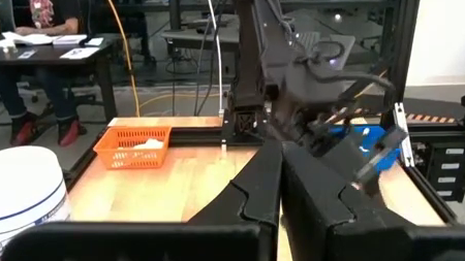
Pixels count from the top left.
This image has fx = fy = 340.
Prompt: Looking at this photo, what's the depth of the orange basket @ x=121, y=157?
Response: 74.8 cm

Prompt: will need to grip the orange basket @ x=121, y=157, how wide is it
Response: 16.3 cm

